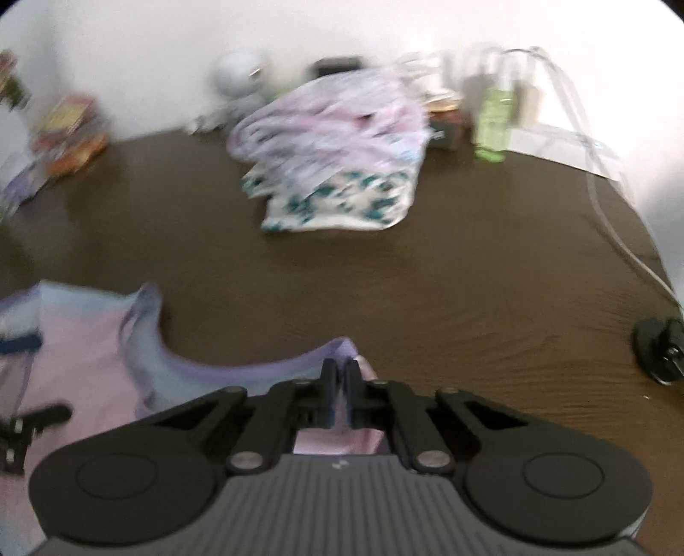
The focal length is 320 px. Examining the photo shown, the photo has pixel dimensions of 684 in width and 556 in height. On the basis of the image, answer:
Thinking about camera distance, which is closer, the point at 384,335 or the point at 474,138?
the point at 384,335

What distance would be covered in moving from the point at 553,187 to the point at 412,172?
0.179 m

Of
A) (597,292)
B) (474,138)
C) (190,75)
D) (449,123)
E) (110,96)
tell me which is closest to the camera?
(597,292)

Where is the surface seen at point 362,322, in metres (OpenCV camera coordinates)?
(0.012, 0.019, 0.196)

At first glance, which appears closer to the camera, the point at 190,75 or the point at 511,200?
the point at 511,200

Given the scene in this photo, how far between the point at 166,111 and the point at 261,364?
0.593 meters

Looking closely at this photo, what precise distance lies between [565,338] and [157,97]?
0.725 m

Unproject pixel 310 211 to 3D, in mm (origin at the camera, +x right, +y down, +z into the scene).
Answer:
(-27, -65, 260)

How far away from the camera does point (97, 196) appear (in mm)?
381

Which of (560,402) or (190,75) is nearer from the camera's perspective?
(560,402)

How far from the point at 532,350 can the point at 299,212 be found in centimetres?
20.5

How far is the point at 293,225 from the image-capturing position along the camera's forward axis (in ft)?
0.830

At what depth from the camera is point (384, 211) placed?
0.244 metres

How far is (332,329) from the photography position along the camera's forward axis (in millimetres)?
195

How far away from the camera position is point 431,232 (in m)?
0.244

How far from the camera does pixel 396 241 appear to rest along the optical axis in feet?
0.788

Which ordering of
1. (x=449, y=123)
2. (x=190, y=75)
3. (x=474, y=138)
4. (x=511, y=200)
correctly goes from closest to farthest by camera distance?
1. (x=511, y=200)
2. (x=449, y=123)
3. (x=474, y=138)
4. (x=190, y=75)

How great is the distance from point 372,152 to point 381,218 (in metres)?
0.056

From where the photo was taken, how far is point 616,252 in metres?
0.215

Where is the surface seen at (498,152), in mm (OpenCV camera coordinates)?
(177, -157, 310)

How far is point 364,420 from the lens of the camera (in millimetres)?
91

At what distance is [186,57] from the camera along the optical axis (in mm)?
398

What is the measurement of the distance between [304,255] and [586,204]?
0.300 m
